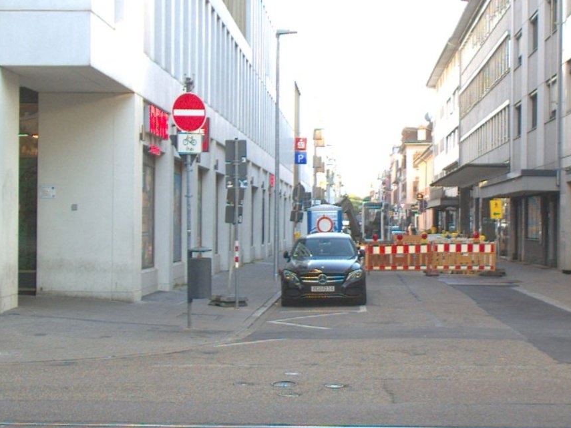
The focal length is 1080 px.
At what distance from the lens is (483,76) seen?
2349 inches

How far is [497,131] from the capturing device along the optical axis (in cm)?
5457

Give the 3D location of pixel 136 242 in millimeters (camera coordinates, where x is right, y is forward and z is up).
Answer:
(-2864, 20939, -535)

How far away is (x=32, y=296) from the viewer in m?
20.7

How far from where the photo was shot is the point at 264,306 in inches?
878

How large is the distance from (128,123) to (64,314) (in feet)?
14.3

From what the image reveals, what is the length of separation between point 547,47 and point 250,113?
469 inches

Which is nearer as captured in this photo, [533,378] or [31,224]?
[533,378]

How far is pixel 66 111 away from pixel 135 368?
9529mm

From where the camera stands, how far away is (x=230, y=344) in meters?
15.0

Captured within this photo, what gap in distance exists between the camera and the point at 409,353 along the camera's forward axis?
527 inches

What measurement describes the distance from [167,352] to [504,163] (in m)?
37.1

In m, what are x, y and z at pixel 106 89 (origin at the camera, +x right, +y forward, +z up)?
(-3.31, 20.13, 2.20)

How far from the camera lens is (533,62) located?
141ft

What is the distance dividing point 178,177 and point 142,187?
693 centimetres

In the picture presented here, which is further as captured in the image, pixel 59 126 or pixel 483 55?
pixel 483 55

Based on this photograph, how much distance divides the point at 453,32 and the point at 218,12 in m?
40.9

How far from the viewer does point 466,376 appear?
37.3ft

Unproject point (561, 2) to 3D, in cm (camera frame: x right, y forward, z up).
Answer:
(949, 3672, 693)

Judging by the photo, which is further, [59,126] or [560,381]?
[59,126]

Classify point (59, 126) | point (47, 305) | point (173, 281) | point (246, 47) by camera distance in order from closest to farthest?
point (47, 305) → point (59, 126) → point (173, 281) → point (246, 47)

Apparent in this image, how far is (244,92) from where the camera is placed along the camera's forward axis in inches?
1623

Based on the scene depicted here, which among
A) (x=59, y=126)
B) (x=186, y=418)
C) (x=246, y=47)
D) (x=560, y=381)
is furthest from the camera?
(x=246, y=47)
